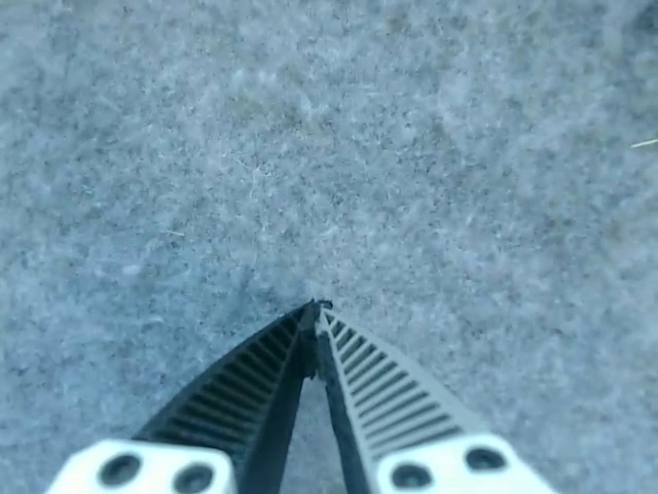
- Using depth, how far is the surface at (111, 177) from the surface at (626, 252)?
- 15.3 cm
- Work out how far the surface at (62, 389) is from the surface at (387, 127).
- 12.9 cm
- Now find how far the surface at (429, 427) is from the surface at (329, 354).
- 3.4 cm
